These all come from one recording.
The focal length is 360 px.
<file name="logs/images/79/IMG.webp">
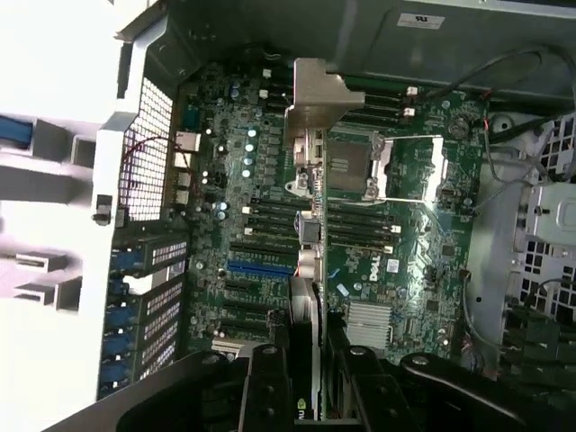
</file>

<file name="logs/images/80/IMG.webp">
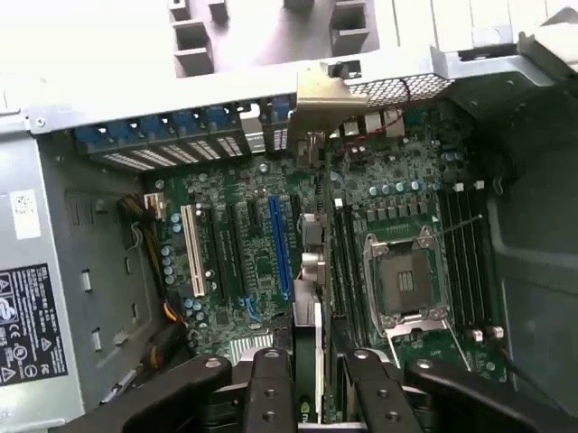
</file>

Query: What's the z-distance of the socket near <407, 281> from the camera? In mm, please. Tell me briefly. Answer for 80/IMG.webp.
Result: I'd say 344mm.
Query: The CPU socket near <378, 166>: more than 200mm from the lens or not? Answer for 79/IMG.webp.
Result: yes
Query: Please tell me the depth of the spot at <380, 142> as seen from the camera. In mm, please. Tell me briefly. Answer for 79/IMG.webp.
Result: 351mm from the camera.
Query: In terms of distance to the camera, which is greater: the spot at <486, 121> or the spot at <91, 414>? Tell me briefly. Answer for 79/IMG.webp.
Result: Probably the spot at <486, 121>.
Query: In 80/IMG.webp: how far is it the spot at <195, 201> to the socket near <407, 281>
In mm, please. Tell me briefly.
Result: About 218mm apart.
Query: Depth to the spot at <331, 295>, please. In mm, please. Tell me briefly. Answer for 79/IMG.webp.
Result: Maybe 362mm.
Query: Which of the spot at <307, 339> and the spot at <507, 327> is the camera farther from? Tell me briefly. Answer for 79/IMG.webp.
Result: The spot at <507, 327>.
